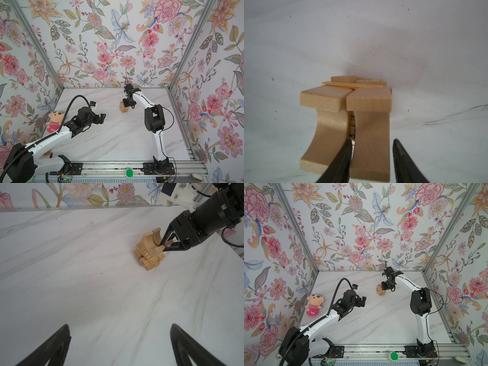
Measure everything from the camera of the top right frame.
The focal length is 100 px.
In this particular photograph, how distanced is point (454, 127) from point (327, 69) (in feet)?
0.67

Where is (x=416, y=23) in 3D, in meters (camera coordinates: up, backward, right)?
(0.084, -0.127, 0.066)

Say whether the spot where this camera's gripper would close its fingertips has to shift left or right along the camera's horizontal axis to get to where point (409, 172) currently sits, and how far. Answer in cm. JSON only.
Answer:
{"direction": "right", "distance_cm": 2.1}

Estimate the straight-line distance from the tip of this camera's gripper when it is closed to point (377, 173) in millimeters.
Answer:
27

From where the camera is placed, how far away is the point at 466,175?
15.3 centimetres

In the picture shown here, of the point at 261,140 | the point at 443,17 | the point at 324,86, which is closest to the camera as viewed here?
the point at 324,86

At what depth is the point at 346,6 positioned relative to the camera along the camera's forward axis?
138 mm

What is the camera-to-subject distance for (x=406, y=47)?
0.13 metres

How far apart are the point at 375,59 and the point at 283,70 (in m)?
0.15

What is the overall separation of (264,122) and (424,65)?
0.28m

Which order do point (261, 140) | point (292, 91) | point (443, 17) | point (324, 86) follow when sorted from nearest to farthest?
point (324, 86), point (443, 17), point (292, 91), point (261, 140)

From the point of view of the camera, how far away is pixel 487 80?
125 mm

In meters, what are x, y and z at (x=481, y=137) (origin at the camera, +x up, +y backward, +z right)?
(-0.062, -0.140, 0.164)

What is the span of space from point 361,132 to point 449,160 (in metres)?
0.17

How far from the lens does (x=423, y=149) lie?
15.7 cm

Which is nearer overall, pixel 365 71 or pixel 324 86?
pixel 324 86

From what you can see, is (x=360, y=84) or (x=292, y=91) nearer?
(x=360, y=84)

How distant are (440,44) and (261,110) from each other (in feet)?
1.00

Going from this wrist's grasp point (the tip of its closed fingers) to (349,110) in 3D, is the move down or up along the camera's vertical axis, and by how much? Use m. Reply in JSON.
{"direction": "up", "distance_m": 0.034}

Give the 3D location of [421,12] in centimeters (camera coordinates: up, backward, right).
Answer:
(9.6, -12.4, 7.2)

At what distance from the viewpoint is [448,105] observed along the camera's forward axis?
139mm

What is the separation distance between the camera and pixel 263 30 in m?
0.17

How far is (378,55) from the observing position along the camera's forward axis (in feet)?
0.47

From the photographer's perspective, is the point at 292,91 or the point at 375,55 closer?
the point at 375,55

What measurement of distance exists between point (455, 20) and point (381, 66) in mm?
106

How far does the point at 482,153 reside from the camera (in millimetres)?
143

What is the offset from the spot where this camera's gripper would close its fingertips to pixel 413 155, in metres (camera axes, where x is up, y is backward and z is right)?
(-0.047, -0.065, 0.071)
